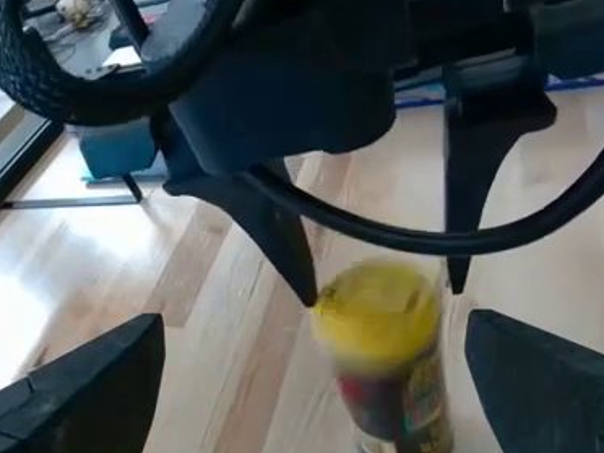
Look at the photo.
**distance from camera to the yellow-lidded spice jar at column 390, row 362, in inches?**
~7.5 inches

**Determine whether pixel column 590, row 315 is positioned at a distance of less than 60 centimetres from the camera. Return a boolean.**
true

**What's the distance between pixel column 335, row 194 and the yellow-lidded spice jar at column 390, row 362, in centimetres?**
~25.6 centimetres

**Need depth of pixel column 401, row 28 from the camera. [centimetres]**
~10.3 centimetres

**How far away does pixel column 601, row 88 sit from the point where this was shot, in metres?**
~0.441 metres

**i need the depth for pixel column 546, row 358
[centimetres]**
~8.2 centimetres

